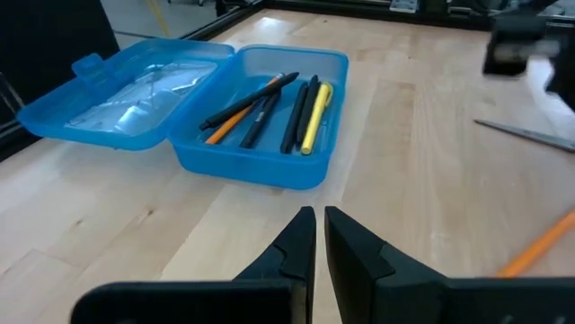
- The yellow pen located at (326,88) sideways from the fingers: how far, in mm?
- 30 mm to the right
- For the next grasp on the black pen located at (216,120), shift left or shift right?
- left
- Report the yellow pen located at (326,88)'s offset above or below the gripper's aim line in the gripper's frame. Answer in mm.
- 24 mm up
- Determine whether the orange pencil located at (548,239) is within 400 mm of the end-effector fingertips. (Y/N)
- Y
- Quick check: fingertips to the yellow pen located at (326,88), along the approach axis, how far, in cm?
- about 23.7 cm
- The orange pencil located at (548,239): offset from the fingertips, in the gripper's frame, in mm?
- 165 mm to the right / 59 mm down / 70 mm forward
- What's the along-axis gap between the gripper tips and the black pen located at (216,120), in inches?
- about 7.1 in
